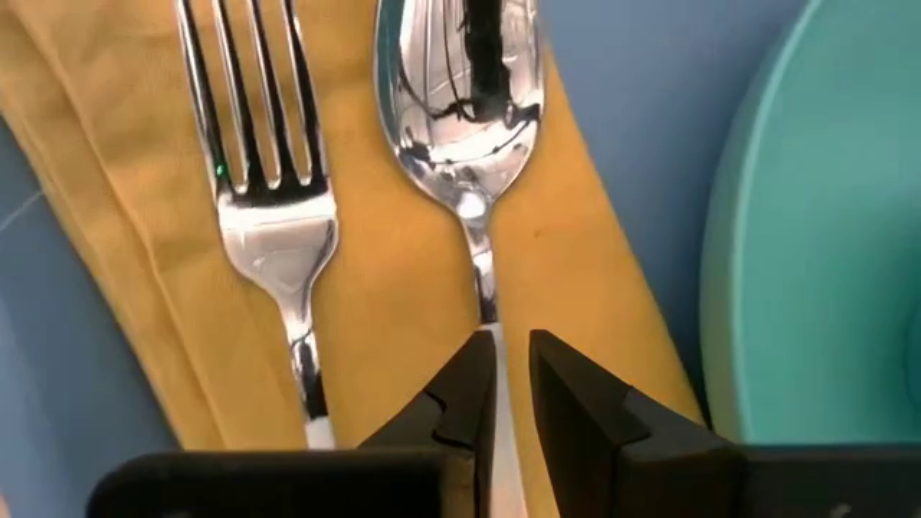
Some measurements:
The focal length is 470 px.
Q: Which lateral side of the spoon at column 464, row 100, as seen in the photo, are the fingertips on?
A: right
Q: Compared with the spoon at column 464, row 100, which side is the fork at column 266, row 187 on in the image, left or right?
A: left
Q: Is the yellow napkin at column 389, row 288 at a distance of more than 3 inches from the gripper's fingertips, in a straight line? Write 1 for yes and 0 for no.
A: 0
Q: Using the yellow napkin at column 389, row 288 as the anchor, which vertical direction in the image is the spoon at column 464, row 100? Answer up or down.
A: up
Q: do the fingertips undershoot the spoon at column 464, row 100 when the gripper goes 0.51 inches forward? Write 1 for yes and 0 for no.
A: 1
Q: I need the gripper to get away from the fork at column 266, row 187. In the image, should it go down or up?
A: down
